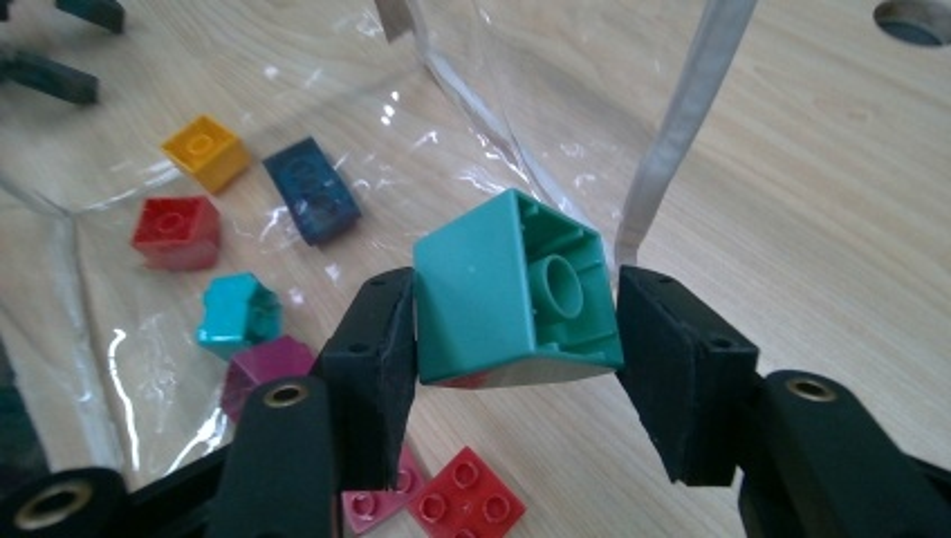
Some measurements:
the blue brick at (321,207) physical width (mm)	30
the red block at (467,507) depth from viewpoint (mm)	174
distance from camera to the blue brick at (321,207) (mm)	252
the teal plastic building block at (238,326) physical width (mm)	36
